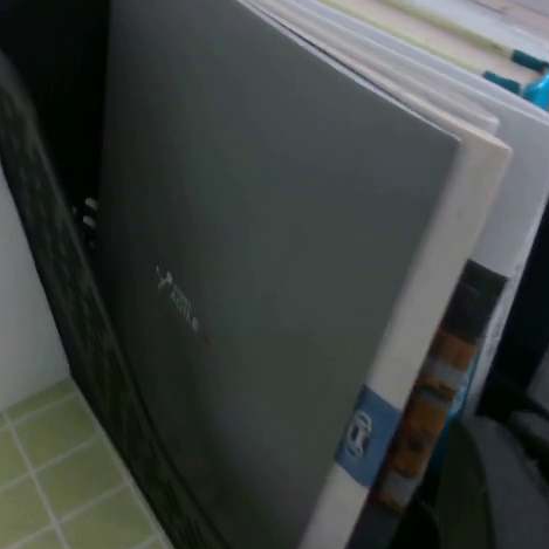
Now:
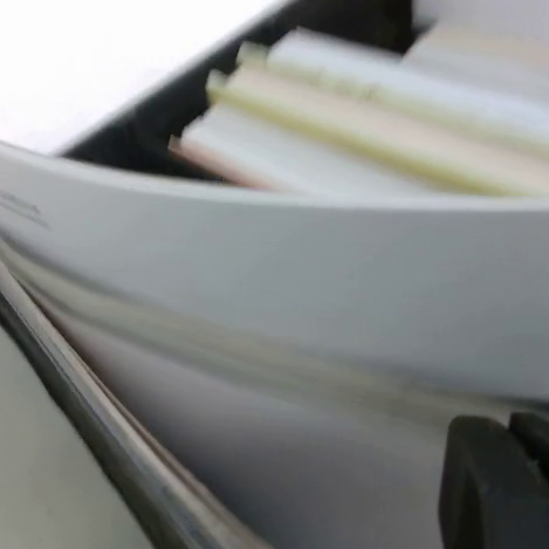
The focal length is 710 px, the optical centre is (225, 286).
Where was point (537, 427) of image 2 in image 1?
on the gripper
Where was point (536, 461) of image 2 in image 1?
on the gripper
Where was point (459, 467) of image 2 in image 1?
on the gripper
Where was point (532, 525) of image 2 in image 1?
on the gripper
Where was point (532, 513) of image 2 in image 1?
on the gripper
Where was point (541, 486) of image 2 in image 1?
on the gripper
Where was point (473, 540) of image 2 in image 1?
on the gripper
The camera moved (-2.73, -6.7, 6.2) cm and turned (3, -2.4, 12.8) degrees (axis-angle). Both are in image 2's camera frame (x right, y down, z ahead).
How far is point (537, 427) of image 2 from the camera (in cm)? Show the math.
Same point in image 1: it moves with the camera, so can't triangulate
Estimated depth ≈ 10.7 cm
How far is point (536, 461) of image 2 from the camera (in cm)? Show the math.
Same point in image 1: it moves with the camera, so can't triangulate
Estimated depth ≈ 9.8 cm
